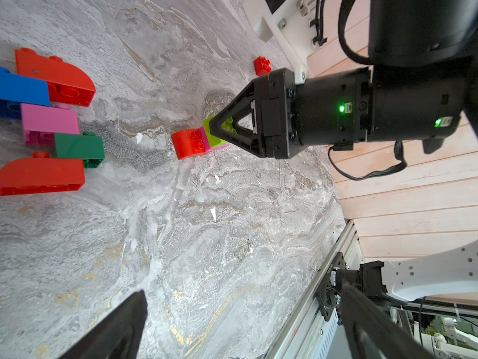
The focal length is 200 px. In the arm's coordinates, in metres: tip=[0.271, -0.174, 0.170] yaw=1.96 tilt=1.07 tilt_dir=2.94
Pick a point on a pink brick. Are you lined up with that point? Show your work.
Pink brick: at (44, 121)
Spot straight below the gripper: (131, 279)
Gap right in the image ~ -0.090 m
Gap up in the image ~ 0.109 m
Image right, in the arm's axes = (cos(yaw), sin(yaw)) = (cos(1.96), sin(1.96)) = (-0.379, 0.925)
Image up, in the arm's axes = (-sin(yaw), cos(yaw)) = (-0.925, -0.379)
Move = gap right * image right + gap up * image up = -0.090 * (-0.379, 0.925) + 0.109 * (-0.925, -0.379) = (-0.067, -0.125) m
Goal = tip + move = (0.271, -0.174) + (-0.067, -0.125) = (0.204, -0.299) m
Distance to move = sqrt((-0.067)**2 + (-0.125)**2) = 0.142 m
Lined up (within 0.02 m)? 0.142 >= 0.02, so no
